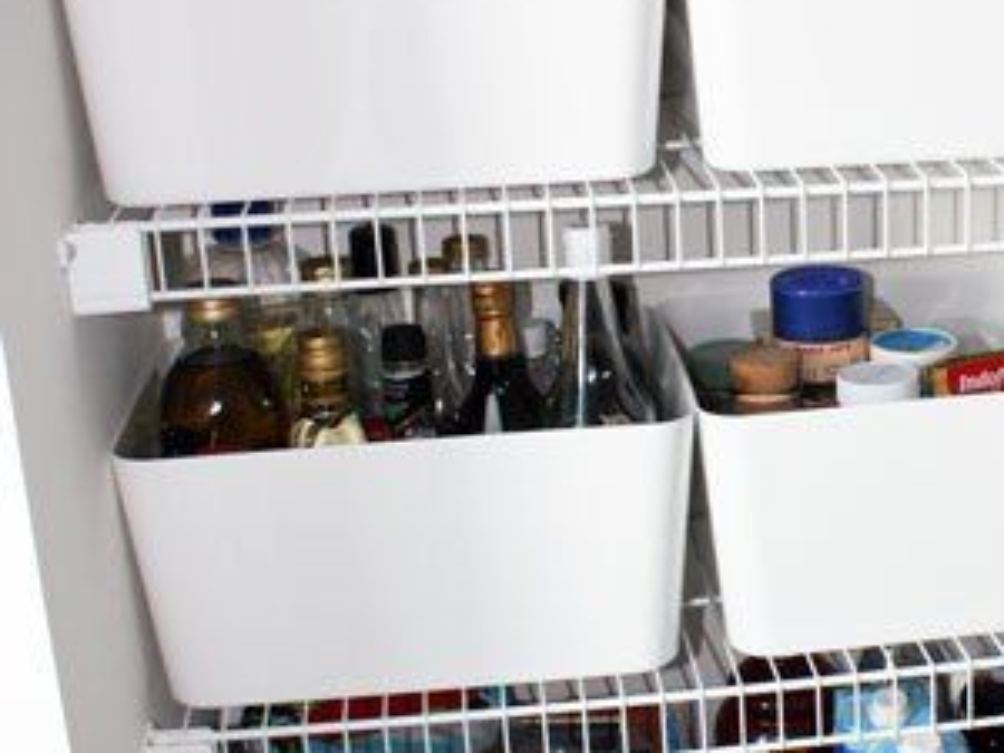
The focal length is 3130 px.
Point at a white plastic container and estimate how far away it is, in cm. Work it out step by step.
Position in the image: (369, 41)
Endpoints: (75, 48), (657, 28)
Size in pixels = √((657 - 75)² + (48 - 28)²) = 582 px
Physical size ≈ 28.7 cm
Depth = focal length · physical size / size in pixels = 3130 · 28.7 / 582 = 154.3 cm
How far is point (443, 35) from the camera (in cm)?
154.5
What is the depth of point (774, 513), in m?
1.645
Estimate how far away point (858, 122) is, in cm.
160.6
